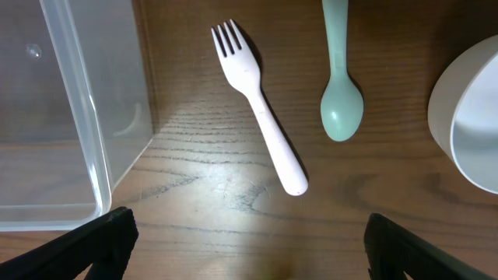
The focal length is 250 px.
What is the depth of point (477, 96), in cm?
19.7
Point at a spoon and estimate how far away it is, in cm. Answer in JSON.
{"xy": [341, 107], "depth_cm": 19.8}
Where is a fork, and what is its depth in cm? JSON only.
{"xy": [239, 64], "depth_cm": 18.7}
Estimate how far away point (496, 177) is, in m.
0.186
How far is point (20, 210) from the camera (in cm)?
25.1
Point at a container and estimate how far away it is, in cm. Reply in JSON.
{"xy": [68, 183], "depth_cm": 24.0}
